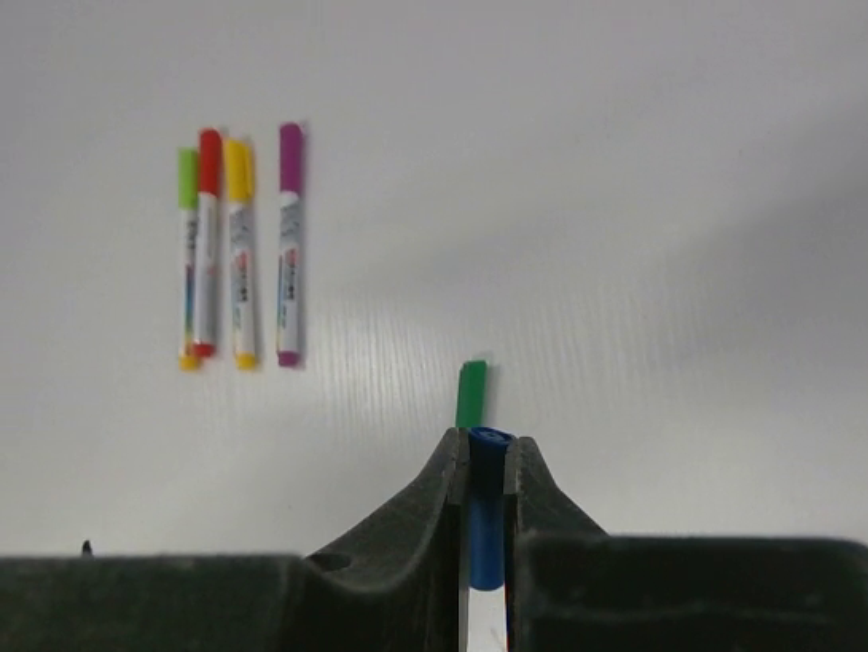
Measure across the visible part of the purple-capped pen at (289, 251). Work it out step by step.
Real size: about 14.2 cm
Endpoints: (288, 365), (291, 123)
Apparent size = sqrt((291 - 288)^2 + (365 - 123)^2) = 242 px
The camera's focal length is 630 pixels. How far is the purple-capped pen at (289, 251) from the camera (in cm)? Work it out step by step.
Distance from the camera = focal length * real size / apparent size = 630 * 14.2 / 242 = 37.0 cm
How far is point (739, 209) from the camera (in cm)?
27.5
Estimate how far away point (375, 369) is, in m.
0.329
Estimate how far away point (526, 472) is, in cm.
11.4
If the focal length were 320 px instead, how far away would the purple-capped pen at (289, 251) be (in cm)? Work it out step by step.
Distance from the camera = focal length * real size / apparent size = 320 * 14.2 / 242 = 18.8 cm
